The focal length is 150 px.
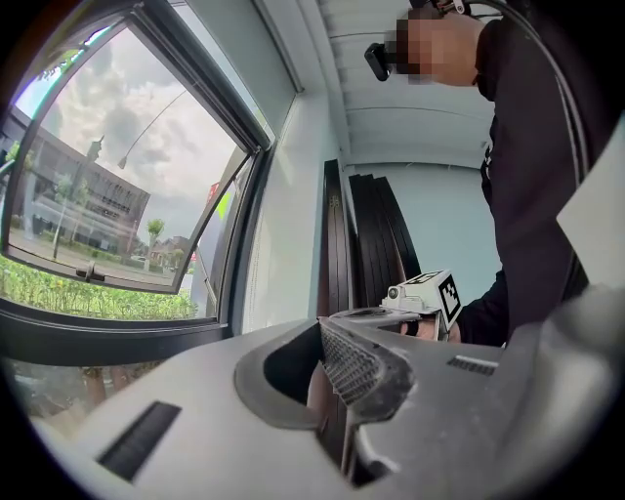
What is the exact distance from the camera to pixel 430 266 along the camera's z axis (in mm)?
1266

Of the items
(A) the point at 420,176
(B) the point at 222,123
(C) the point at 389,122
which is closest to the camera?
(B) the point at 222,123

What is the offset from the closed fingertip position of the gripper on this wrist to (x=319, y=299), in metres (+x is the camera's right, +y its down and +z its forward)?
(0.010, 0.115, 0.358)

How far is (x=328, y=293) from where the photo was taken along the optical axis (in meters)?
0.474

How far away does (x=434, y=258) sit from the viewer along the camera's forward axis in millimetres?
1269

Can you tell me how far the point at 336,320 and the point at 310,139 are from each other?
78.4 centimetres

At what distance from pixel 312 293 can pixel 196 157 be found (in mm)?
690

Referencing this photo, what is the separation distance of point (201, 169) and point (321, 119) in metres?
0.656

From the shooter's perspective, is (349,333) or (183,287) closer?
(349,333)

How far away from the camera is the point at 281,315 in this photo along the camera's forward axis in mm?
427

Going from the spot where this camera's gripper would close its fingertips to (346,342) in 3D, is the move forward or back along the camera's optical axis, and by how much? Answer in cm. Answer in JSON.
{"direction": "back", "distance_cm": 3.3}

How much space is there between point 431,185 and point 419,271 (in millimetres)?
1638

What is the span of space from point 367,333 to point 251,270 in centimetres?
49.7

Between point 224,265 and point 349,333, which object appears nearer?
point 349,333

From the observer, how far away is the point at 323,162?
0.622 meters

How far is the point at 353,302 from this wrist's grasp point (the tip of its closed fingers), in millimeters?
417

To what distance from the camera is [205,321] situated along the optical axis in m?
0.371

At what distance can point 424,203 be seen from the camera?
55.92 inches

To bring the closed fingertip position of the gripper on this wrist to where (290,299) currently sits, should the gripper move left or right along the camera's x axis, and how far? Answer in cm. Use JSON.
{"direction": "left", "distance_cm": 8.1}

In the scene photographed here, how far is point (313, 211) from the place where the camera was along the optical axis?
1.621ft

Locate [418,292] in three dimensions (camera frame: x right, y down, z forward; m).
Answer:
(0.142, 0.061, 0.172)

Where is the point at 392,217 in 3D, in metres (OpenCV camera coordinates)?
(0.334, -0.133, 0.582)

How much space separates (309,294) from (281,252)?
0.168 m

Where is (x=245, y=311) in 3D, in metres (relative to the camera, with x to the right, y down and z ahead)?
(-0.240, 0.221, 0.466)

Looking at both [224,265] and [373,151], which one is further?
[373,151]

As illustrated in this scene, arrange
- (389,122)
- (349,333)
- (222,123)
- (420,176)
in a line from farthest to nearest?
1. (420,176)
2. (389,122)
3. (222,123)
4. (349,333)

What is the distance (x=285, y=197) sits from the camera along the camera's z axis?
55.0 centimetres
